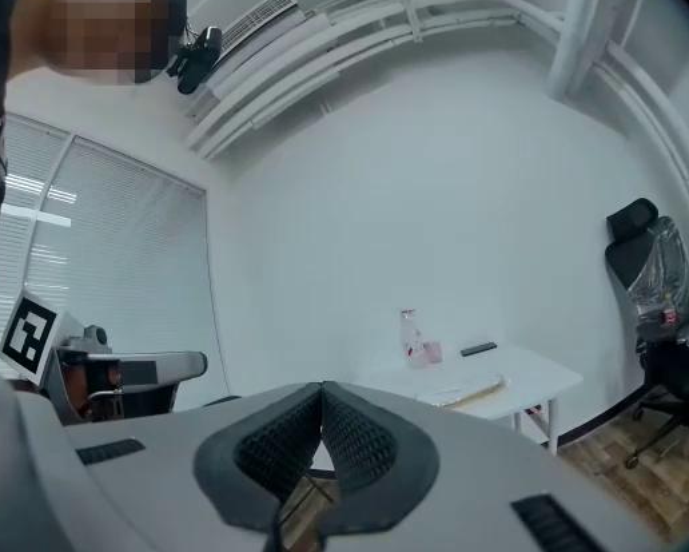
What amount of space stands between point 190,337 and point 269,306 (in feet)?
1.838

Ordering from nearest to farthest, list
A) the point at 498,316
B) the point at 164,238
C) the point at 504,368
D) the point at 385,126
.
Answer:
the point at 504,368 → the point at 498,316 → the point at 164,238 → the point at 385,126

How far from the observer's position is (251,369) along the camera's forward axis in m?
1.232

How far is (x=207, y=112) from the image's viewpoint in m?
1.401

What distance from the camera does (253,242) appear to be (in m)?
1.489

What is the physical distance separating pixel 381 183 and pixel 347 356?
1048mm

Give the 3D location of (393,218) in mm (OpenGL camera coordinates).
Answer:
(280, 328, -1128)

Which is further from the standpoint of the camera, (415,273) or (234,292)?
(234,292)

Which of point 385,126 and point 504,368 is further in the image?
point 385,126

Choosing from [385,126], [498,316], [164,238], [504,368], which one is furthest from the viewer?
[385,126]

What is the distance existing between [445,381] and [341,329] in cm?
63.1

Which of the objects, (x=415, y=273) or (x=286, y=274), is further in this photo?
(x=286, y=274)

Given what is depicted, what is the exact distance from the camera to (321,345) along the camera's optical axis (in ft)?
3.861

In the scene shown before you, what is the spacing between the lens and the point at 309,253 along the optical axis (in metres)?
1.293

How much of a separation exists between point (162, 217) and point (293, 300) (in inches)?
42.42

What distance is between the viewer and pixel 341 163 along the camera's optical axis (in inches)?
51.07

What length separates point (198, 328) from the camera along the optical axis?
3.476 feet

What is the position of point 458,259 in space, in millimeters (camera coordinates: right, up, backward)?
(589, 85, -980)

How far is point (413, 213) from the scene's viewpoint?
1.090 m

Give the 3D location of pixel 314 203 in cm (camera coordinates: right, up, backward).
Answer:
(-20.0, 49.6, -133.1)

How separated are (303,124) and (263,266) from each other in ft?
4.142

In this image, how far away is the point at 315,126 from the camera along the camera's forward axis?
4.709ft

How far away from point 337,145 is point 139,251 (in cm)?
148.9
